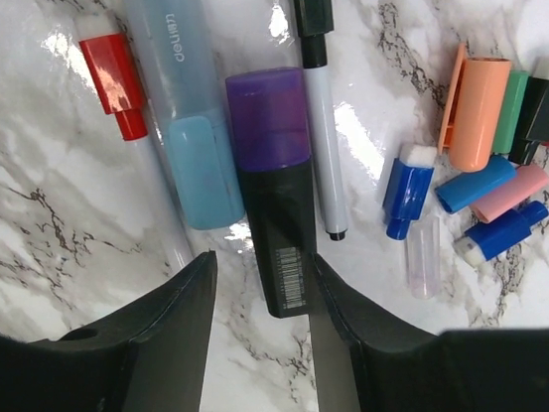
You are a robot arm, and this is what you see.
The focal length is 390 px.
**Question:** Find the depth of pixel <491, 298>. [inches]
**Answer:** 7.8 in.

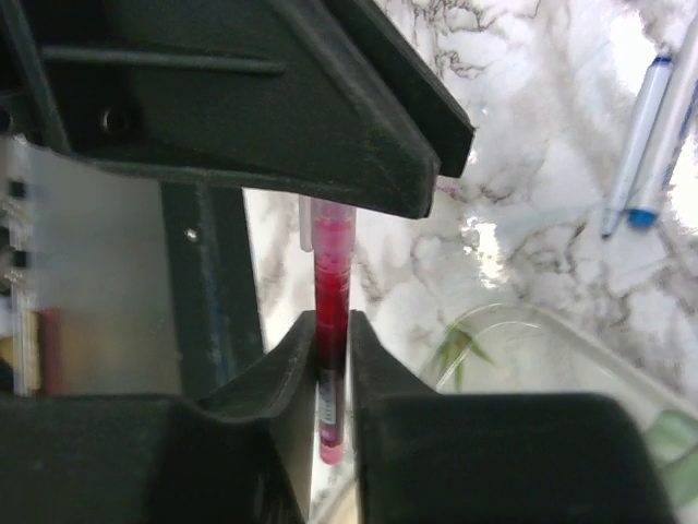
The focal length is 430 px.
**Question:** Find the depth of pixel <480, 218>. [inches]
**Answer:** 9.7 in.

